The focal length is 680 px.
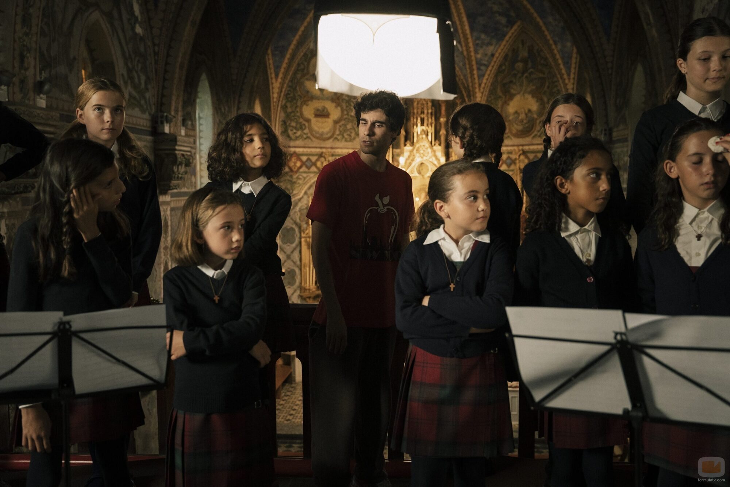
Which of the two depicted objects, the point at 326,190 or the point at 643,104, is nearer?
the point at 326,190

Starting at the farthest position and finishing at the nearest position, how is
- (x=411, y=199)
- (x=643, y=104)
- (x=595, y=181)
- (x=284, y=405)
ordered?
(x=284, y=405)
(x=643, y=104)
(x=411, y=199)
(x=595, y=181)

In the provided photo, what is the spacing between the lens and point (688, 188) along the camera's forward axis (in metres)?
2.53

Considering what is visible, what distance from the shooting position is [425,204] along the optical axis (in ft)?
9.32

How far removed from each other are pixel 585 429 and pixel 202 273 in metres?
1.53

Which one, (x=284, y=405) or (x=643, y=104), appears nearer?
(x=643, y=104)

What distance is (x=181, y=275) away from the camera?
254 cm

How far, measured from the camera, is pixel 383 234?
303 cm

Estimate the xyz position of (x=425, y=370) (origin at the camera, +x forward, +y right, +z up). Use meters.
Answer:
(2.57, 0.23, -0.48)

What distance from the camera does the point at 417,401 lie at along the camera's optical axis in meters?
2.58

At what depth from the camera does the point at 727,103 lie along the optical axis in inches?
117

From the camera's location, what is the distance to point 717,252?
2439 millimetres

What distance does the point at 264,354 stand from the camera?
260 centimetres

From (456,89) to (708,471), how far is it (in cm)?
162

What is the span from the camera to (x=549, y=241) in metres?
2.59

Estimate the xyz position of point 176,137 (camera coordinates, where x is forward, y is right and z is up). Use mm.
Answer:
(9102, -2526, 1416)

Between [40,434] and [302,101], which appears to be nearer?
[40,434]

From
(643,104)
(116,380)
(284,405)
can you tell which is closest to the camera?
(116,380)

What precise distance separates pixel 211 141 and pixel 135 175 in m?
8.76

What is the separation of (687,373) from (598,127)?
10013 millimetres

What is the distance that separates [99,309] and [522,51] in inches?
523

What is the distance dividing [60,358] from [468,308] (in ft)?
4.46

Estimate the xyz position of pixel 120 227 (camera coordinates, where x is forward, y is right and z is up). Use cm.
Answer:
(276, -99, 6)
